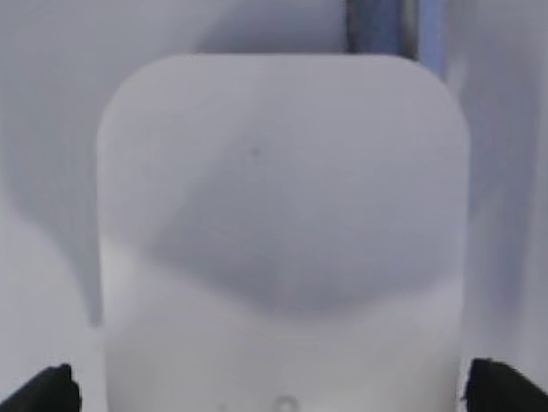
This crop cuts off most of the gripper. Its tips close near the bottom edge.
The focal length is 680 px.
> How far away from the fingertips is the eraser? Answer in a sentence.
The gap between the jaw tips and the eraser is about 1.7 cm.
